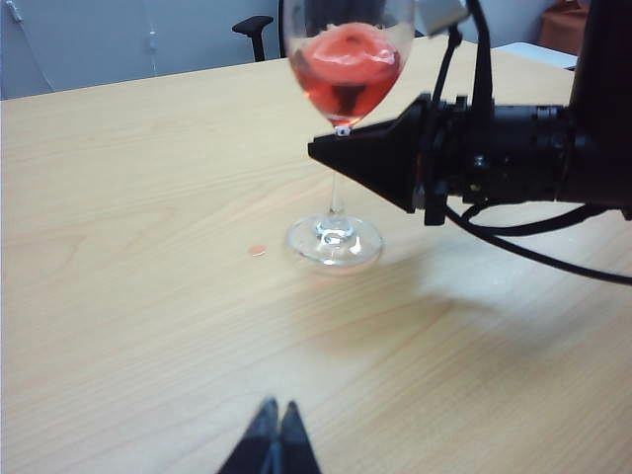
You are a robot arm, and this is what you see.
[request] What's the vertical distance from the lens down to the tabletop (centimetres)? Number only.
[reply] 21.2
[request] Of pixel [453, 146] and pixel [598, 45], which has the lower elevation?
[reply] pixel [453, 146]
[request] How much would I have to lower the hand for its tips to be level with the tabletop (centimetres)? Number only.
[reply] 12.5
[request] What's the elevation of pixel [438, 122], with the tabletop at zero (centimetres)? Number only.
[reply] 11.6
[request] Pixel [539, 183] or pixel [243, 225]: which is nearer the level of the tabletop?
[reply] pixel [243, 225]
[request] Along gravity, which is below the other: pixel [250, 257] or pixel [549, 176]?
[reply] pixel [250, 257]
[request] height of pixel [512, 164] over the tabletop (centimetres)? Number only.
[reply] 10.3
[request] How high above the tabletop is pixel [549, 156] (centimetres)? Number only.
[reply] 11.0
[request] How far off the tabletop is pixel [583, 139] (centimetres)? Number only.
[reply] 11.9
